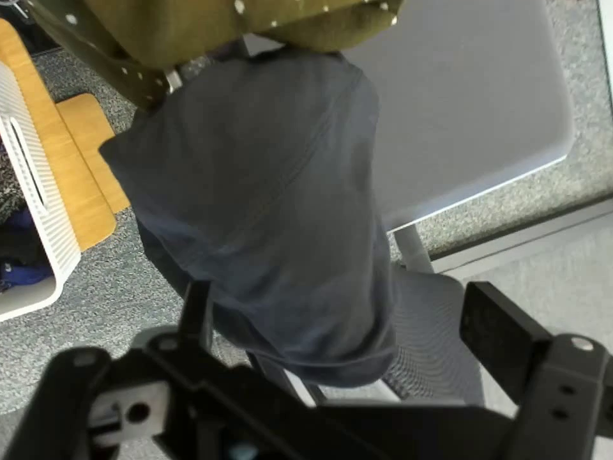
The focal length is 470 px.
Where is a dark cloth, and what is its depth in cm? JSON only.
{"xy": [275, 211], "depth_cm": 17.4}
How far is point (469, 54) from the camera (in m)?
0.619
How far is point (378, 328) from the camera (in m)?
0.204
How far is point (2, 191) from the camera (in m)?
0.527
